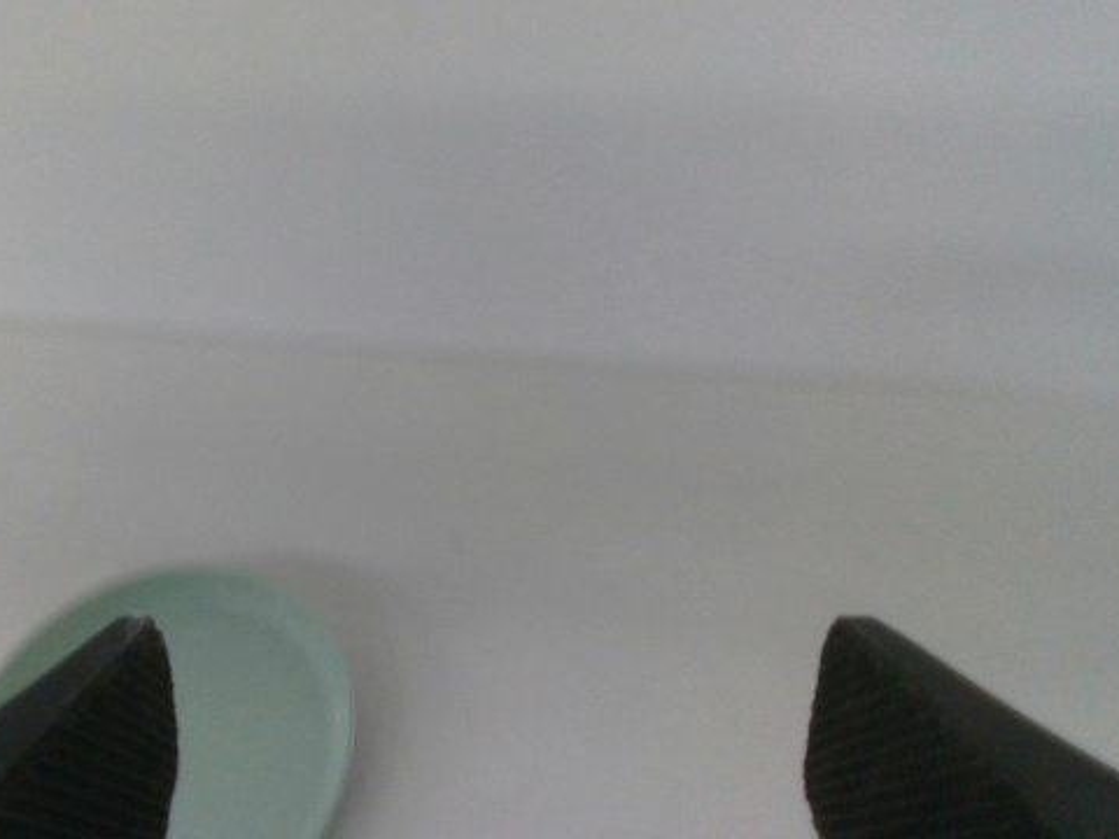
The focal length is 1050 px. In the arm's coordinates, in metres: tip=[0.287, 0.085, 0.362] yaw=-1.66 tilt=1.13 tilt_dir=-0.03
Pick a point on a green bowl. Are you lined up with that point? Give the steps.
Green bowl: at (262, 686)
Spot straight below the gripper: below the picture
Gap right in the picture ≈ -0.144 m
Gap up in the picture ≈ 0.219 m
Picture right, in the arm's axes = (cos(yaw), sin(yaw)) = (cos(-1.66), sin(-1.66)) = (-0.089, -0.996)
Picture up, in the arm's axes = (-sin(yaw), cos(yaw)) = (0.996, -0.089)
Move = gap right × picture right + gap up × picture up = -0.144 × (-0.089, -0.996) + 0.219 × (0.996, -0.089) = (0.231, 0.124) m
Target = tip + move = (0.287, 0.085) + (0.231, 0.124) = (0.518, 0.209) m
Distance to move = √(0.231² + 0.124²) = 0.262 m
Lined up (within 0.02 m)? 0.262 ≥ 0.02, so no
